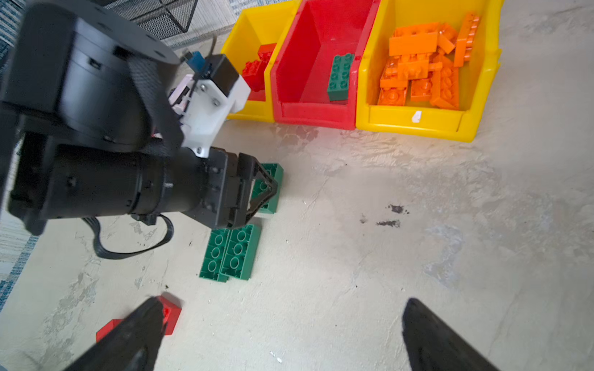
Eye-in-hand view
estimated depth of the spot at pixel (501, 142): 27.3 centimeters.
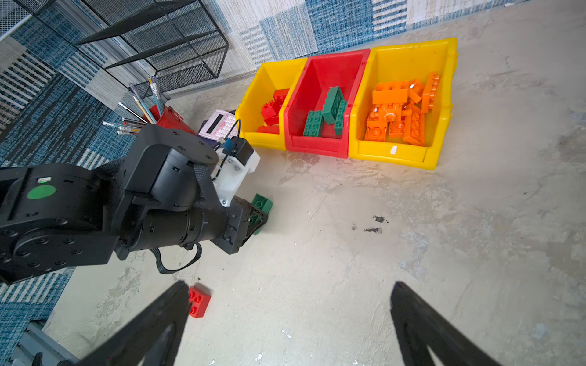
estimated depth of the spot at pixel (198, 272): 39.0 centimeters.
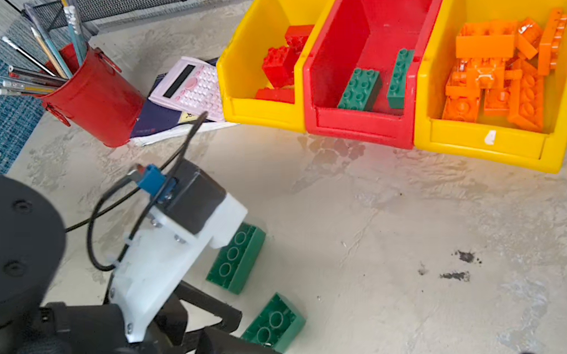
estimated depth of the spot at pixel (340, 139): 42.0 centimeters.
